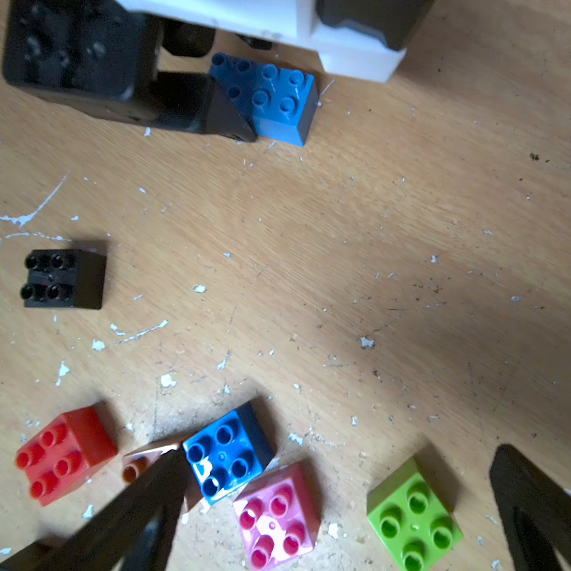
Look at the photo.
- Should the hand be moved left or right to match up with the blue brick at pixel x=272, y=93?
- left
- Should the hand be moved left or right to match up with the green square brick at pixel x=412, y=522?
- right
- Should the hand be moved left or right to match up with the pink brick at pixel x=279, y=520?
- left
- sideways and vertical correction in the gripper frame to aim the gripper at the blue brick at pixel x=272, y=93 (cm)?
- 3.5 cm left / 9.6 cm up
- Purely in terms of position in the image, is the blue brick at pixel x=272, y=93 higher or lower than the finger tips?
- higher
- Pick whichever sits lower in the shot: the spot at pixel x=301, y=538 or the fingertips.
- the spot at pixel x=301, y=538
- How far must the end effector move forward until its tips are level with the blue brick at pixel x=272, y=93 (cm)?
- 14.5 cm
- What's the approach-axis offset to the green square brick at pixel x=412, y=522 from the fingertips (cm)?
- 2.2 cm
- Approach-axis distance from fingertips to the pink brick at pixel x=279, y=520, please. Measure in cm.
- 2.5 cm
